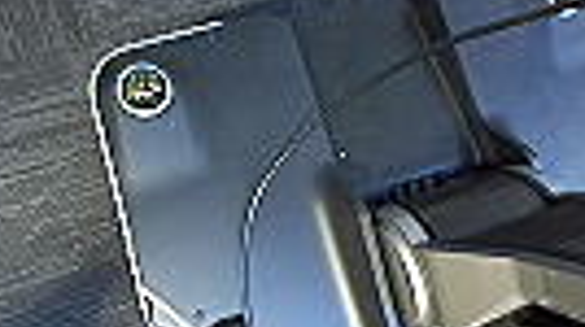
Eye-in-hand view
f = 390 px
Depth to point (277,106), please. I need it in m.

0.429

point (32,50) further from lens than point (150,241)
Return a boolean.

True

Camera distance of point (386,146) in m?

0.471

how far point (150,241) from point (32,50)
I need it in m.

0.315

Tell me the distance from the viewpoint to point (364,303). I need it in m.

0.387

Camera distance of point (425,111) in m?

0.492

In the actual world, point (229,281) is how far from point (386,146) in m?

0.239

